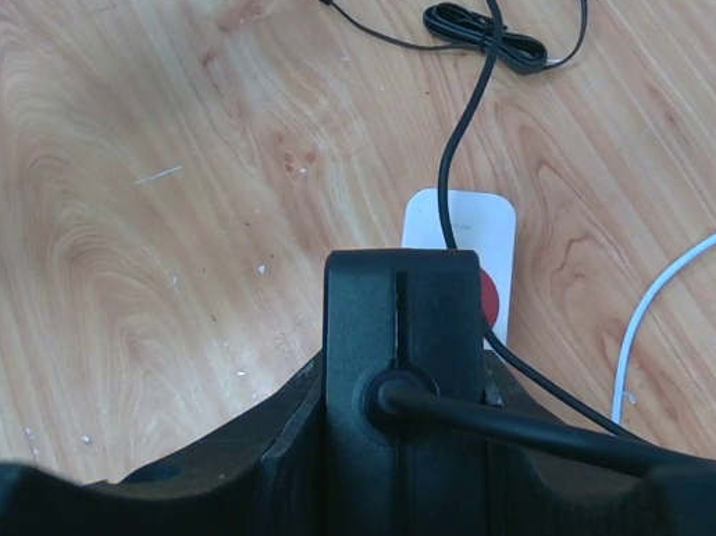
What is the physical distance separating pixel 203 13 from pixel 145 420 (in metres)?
0.205

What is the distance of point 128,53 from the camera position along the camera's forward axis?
1.059ft

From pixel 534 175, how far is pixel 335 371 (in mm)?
196

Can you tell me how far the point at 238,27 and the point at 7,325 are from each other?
0.590 ft

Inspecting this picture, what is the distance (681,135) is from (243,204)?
8.28 inches

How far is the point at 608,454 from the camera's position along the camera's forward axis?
0.075 meters

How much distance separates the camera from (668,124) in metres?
0.272

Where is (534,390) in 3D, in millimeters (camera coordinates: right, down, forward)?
(75, 52, 246)

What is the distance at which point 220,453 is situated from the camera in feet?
0.279

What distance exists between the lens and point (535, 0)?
0.301 meters

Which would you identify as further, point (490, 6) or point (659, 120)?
point (490, 6)

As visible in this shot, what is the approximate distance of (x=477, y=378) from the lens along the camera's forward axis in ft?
0.351

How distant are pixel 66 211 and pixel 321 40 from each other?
14.8 centimetres

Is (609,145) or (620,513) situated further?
(609,145)

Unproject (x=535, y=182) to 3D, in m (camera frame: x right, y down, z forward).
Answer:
(0.084, -0.040, 0.273)

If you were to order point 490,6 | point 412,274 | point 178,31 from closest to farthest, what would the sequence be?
1. point 412,274
2. point 490,6
3. point 178,31

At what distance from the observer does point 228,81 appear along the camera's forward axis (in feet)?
1.019

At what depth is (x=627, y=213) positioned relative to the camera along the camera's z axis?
0.263m

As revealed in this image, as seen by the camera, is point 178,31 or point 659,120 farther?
point 178,31

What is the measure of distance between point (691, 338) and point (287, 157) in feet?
0.664

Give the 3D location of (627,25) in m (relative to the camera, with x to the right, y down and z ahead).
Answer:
(0.136, -0.123, 0.290)

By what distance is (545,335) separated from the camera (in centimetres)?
25.2

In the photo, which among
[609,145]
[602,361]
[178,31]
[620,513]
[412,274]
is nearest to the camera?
[620,513]
